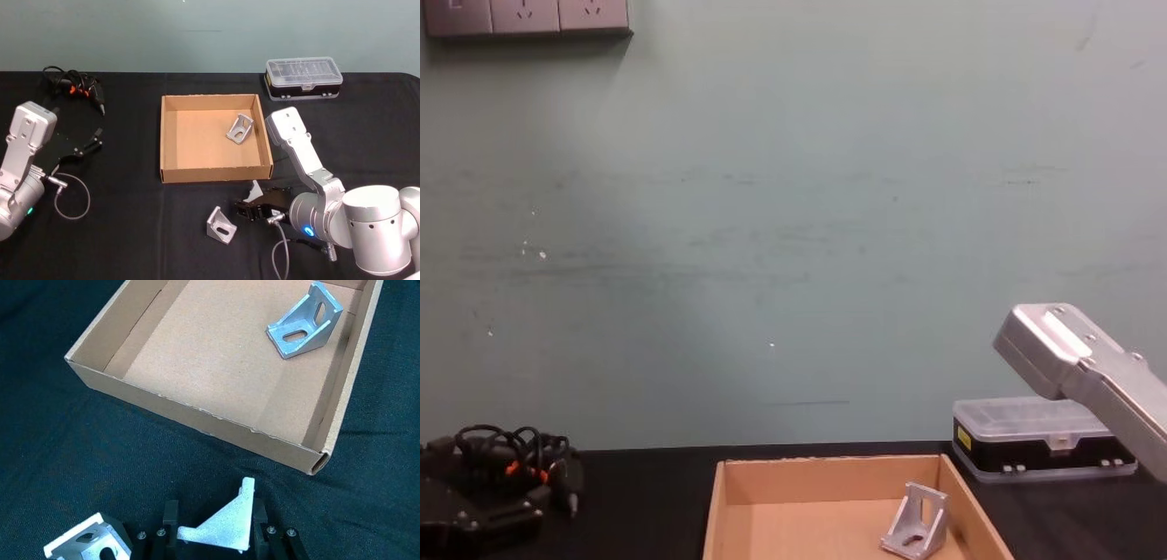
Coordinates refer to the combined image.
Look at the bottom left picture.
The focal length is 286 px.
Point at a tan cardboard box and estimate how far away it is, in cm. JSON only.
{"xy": [123, 336], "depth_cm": 26.7}
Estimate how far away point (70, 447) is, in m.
0.226
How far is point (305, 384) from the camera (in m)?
0.230
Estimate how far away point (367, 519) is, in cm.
18.2
